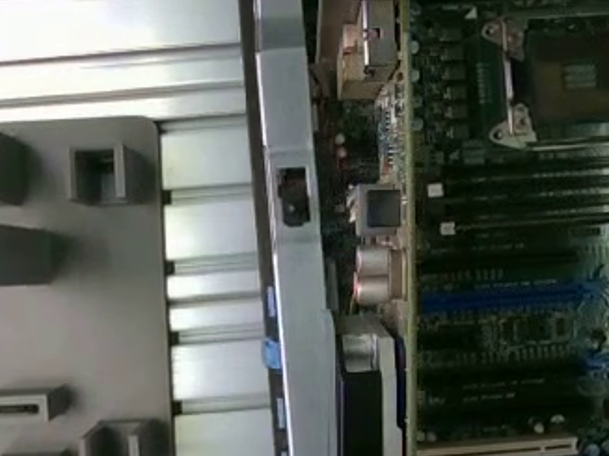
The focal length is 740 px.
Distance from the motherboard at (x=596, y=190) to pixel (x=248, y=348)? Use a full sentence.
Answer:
The vector from pixel (x=248, y=348) to the motherboard at (x=596, y=190) has a length of 21.2 cm.
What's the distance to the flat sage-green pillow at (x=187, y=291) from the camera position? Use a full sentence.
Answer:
I can't answer that: there isn't a flat sage-green pillow in the photo.
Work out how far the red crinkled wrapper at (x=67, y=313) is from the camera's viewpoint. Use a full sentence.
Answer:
No red crinkled wrapper in view, so I can't say.
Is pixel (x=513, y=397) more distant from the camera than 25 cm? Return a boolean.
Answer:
True
